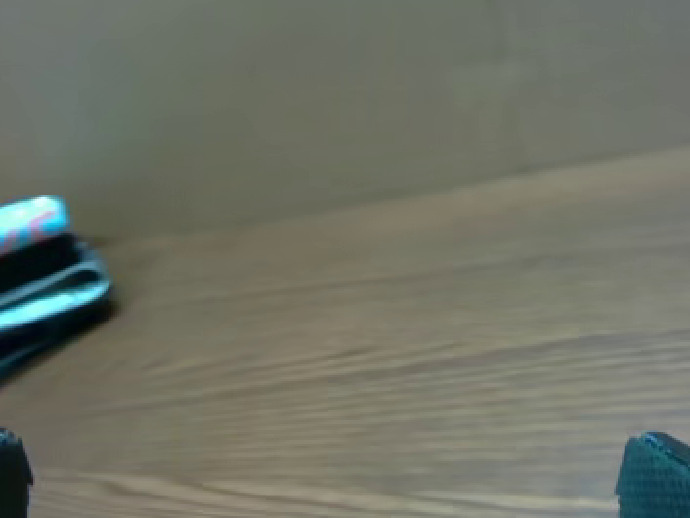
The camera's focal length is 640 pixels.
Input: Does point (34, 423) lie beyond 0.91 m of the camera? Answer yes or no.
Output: no
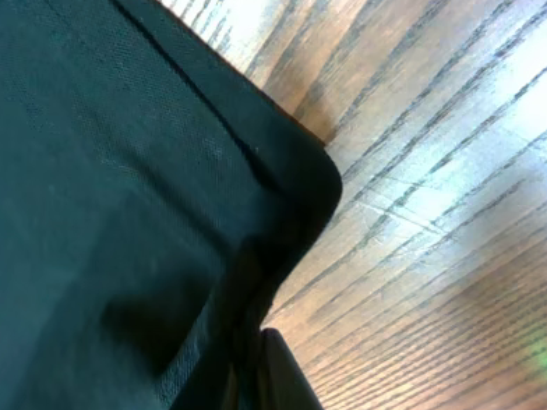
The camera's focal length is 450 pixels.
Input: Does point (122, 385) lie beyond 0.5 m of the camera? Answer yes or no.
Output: no
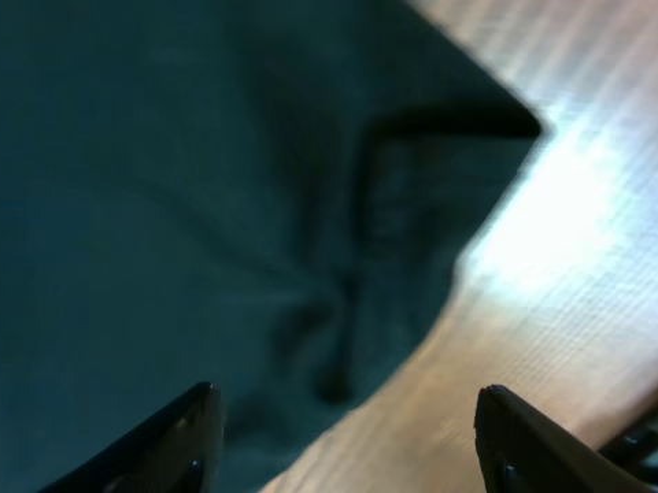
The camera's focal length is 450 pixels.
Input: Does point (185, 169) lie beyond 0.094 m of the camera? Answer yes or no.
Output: yes
